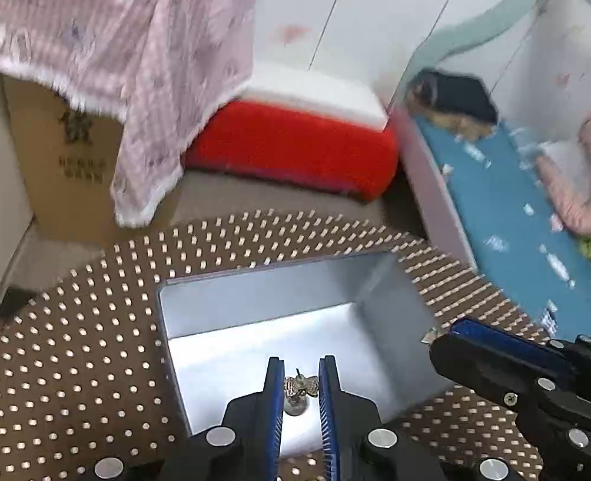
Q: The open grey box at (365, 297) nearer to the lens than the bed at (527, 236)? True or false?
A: True.
